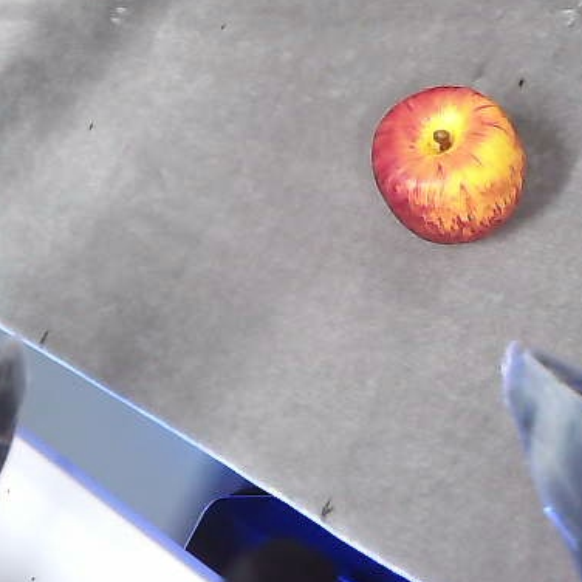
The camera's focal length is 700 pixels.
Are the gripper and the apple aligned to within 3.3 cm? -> no
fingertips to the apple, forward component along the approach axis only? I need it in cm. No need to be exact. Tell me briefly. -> Estimated 19 cm.
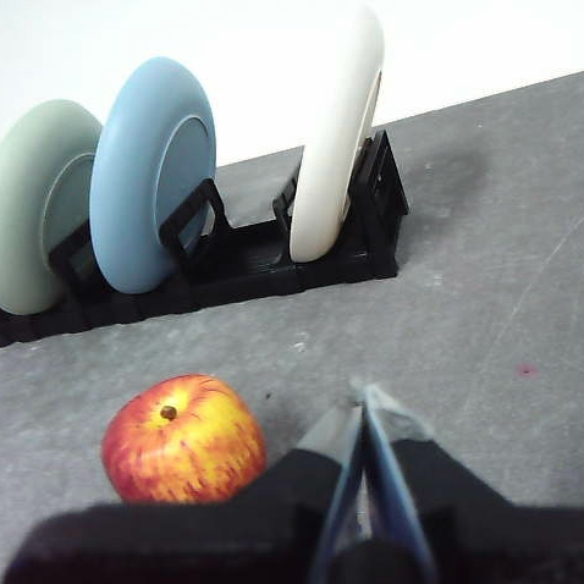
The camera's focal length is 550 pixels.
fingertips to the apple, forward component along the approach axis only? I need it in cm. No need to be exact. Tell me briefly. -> Estimated 9 cm.
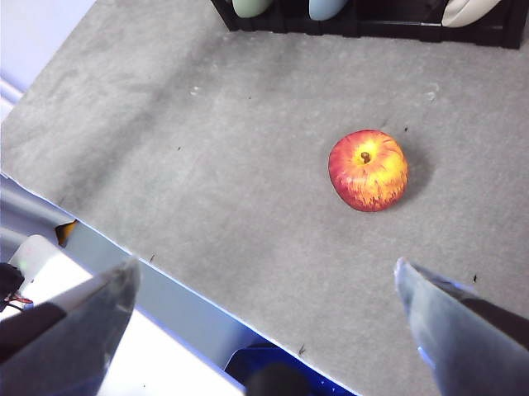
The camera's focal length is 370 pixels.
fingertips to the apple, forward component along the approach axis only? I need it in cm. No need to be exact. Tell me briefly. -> Estimated 19 cm.
